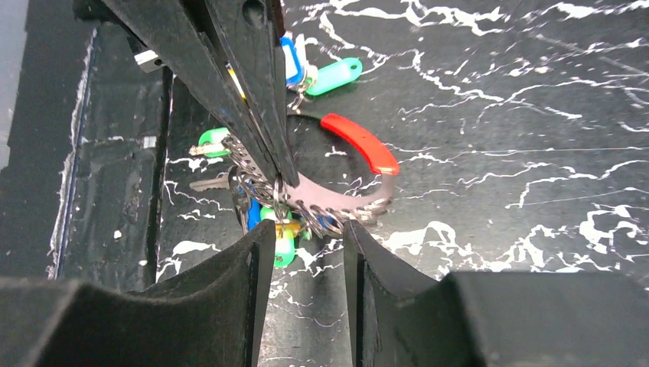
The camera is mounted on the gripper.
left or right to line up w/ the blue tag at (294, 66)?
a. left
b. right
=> a
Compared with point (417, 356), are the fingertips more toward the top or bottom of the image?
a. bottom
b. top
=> b
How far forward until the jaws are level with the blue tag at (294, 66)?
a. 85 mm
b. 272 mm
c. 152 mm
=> c
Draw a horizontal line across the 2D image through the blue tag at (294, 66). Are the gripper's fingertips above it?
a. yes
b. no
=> b
